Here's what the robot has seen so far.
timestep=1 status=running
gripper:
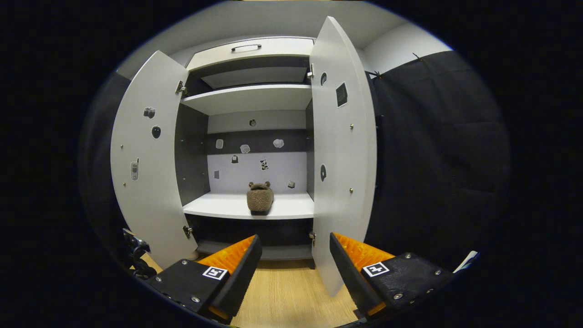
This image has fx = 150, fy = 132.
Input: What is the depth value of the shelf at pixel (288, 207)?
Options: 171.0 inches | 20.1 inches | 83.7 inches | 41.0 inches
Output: 20.1 inches
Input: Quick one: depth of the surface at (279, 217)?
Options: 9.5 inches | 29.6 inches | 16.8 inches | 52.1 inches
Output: 16.8 inches
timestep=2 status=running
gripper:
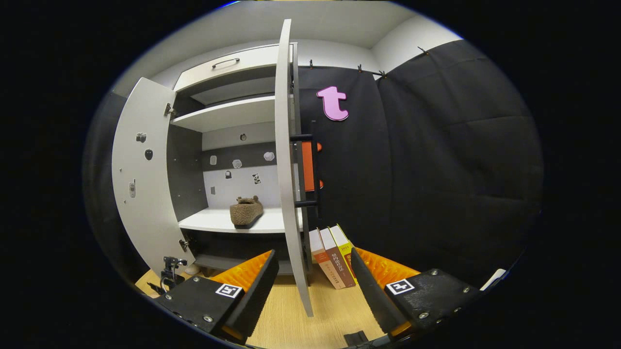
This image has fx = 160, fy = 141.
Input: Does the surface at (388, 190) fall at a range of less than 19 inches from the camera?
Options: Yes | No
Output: No
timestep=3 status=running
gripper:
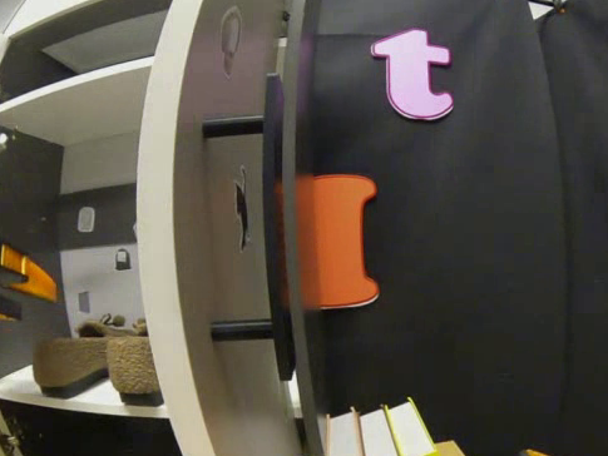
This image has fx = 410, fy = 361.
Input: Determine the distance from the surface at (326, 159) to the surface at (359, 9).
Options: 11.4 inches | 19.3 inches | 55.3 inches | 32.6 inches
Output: 19.3 inches
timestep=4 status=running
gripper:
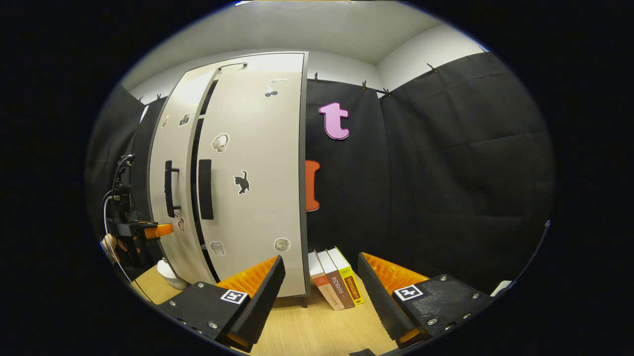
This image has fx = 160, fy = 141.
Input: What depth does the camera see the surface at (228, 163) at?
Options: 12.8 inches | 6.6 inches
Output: 12.8 inches
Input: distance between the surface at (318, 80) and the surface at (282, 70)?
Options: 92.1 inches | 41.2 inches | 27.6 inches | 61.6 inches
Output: 27.6 inches
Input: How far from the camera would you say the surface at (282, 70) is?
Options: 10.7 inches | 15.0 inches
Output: 15.0 inches
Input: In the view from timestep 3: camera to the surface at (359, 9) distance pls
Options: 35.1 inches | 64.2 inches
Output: 35.1 inches
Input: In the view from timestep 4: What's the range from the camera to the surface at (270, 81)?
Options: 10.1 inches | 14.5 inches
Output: 14.5 inches
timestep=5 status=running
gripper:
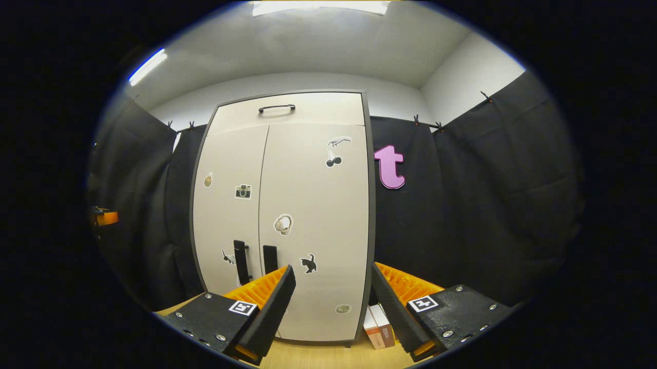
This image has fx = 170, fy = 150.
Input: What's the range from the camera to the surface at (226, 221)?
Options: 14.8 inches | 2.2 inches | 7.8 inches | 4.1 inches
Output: 14.8 inches
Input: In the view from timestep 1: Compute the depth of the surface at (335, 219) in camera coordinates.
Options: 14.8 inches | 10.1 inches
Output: 10.1 inches
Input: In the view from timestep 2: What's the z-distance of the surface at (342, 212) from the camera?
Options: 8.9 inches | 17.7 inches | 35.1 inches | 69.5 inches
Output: 35.1 inches
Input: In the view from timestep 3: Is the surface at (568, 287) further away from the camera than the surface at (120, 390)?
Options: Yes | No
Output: Yes
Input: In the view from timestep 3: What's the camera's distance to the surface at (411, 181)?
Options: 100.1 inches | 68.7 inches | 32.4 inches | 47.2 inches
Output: 32.4 inches
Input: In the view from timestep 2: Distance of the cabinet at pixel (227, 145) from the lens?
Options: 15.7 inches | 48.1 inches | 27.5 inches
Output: 27.5 inches
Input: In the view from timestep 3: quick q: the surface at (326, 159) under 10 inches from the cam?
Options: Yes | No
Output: No
